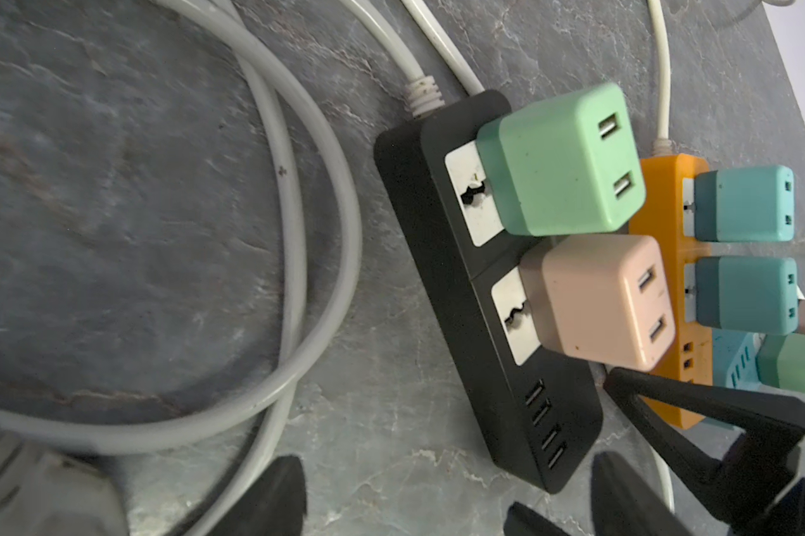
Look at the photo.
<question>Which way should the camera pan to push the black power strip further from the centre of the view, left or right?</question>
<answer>left</answer>
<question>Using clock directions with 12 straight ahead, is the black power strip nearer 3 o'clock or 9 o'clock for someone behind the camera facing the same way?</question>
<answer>3 o'clock</answer>
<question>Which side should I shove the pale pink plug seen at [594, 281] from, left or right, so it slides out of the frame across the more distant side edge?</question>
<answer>right</answer>
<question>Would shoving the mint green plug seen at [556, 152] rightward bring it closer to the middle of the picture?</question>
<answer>no</answer>
